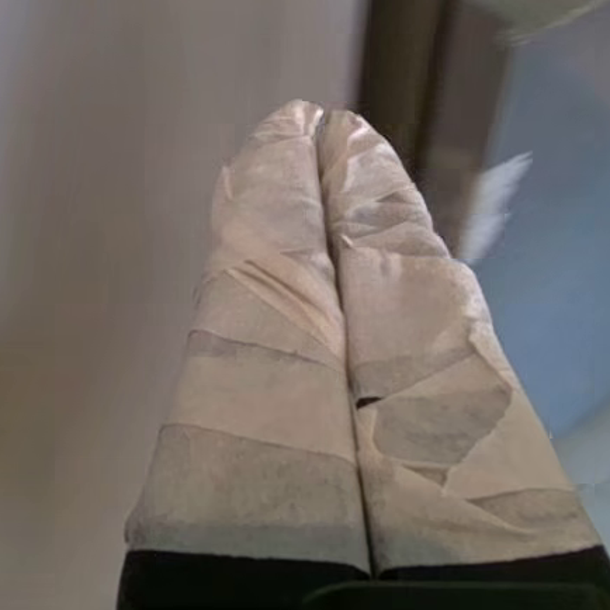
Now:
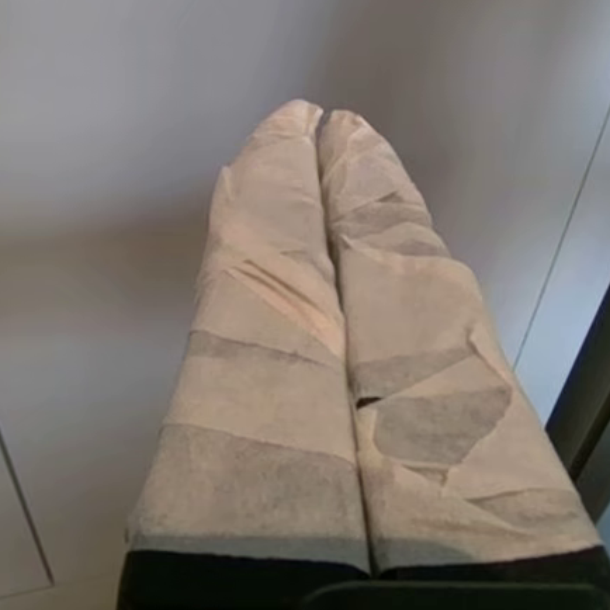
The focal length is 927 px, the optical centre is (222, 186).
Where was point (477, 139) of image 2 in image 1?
[129, 262]
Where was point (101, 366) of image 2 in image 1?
out of view
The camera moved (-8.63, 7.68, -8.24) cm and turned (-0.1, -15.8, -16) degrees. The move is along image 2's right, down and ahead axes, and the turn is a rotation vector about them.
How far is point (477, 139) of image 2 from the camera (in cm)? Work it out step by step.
Same point in image 1: (129, 262)
Lens distortion: small
With the camera's turn undone = (129, 262) rotated by (0.1, 15.8, 16) degrees = (366, 268)
Shift in y = 268 - 139 = 129 px
Pixels from centre = 268 - 186 = 82 px
Depth = (focal length * move down - pixels from centre * move ahead) / shift = (927 * 7.68 - 82 * (-8.24)) / 129 = (7119.36 - (-675.68)) / 129 = 7795.04 / 129 = 60.4 cm
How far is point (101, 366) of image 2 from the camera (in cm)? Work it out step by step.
Same point in image 1: out of view, so can't triangulate
Depth by eye: about 68.5 cm
